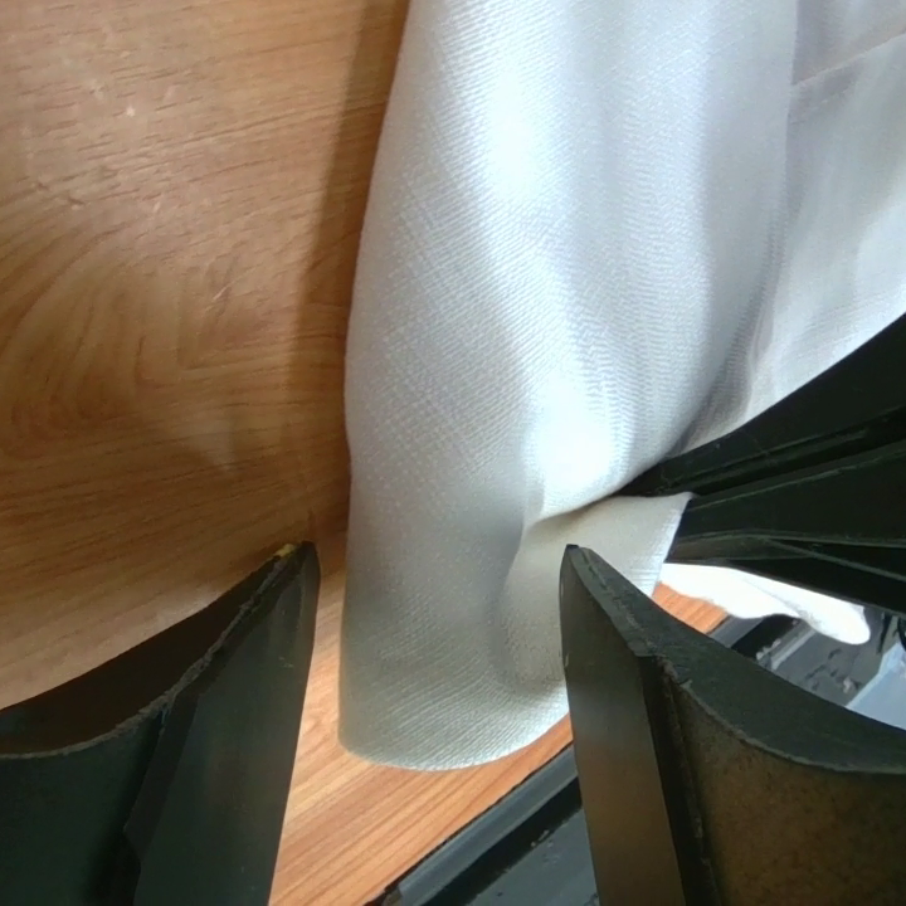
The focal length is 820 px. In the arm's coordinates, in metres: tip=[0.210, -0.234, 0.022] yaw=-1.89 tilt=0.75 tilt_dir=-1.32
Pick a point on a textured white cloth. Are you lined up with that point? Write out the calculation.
Textured white cloth: at (687, 180)
Where the gripper would land, going straight down: (432, 562)
Error right in the image ~ 0.062 m
Error up in the image ~ 0.061 m
Image right, in the arm's axes = (cos(yaw), sin(yaw)) = (cos(-1.89), sin(-1.89)) = (-0.314, -0.949)
Image up, in the arm's axes = (-sin(yaw), cos(yaw)) = (0.949, -0.314)
Move = error right * image right + error up * image up = 0.062 * (-0.314, -0.949) + 0.061 * (0.949, -0.314) = (0.038, -0.078) m
New position = tip + move = (0.210, -0.234) + (0.038, -0.078) = (0.248, -0.312) m
Distance to move = sqrt(0.038**2 + (-0.078)**2) = 0.087 m
Lined up (within 0.02 m)? 0.087 >= 0.02, so no
